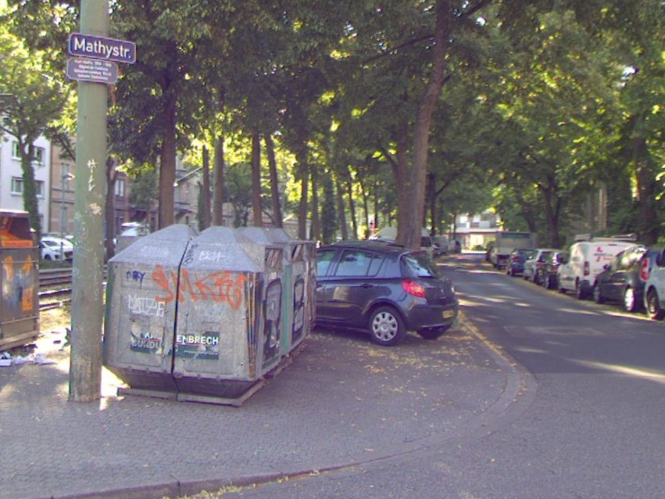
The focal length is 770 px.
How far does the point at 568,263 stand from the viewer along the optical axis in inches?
1014

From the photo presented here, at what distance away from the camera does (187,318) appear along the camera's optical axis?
695 cm

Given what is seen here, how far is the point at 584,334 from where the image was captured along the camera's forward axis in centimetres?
1402

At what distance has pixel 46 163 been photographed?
62645mm

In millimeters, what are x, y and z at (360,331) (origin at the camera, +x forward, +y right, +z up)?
(12824, 418, -1281)

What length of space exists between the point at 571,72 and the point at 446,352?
1183 cm

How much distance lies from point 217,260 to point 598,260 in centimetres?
1773

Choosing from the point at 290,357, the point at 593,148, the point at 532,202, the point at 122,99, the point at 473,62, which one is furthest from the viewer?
the point at 532,202

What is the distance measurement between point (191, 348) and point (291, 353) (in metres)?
3.14

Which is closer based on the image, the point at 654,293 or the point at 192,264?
the point at 192,264

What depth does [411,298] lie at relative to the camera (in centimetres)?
1200

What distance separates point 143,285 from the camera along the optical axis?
7.06 meters

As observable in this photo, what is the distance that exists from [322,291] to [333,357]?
8.40 feet

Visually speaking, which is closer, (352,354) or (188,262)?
(188,262)

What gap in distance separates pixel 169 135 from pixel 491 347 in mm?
7009

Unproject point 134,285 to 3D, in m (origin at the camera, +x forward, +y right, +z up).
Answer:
(7.06, -1.87, -0.33)

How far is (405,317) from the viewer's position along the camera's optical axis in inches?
469

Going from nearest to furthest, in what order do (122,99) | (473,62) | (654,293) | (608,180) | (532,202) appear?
(122,99) → (654,293) → (473,62) → (608,180) → (532,202)

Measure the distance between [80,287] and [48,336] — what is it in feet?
13.0

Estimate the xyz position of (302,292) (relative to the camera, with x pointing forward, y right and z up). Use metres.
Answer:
(10.26, -0.44, -0.54)

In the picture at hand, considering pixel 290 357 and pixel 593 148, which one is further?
pixel 593 148

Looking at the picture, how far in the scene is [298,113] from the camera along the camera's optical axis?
2556 centimetres

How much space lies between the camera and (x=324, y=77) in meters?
24.0
